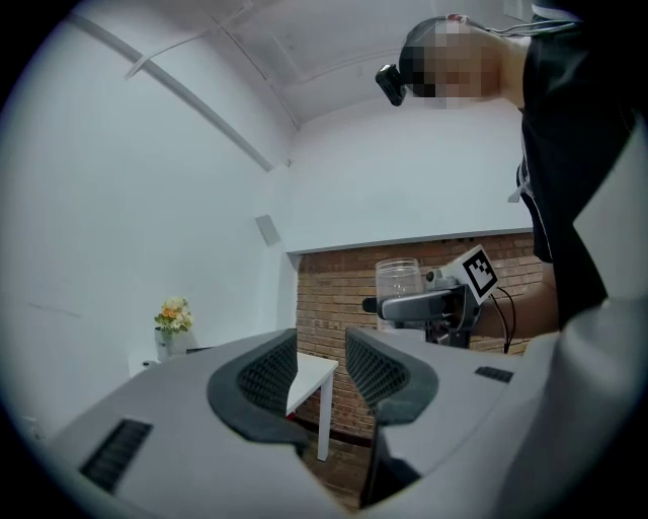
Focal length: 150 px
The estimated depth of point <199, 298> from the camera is 26 inches.
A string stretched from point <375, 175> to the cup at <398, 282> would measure 39 inches.
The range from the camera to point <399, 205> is 33 inches.
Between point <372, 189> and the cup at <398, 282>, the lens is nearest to the cup at <398, 282>.
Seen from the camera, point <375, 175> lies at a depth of 37 inches.
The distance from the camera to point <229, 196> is 33 inches.
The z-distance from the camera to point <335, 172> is 43 inches.
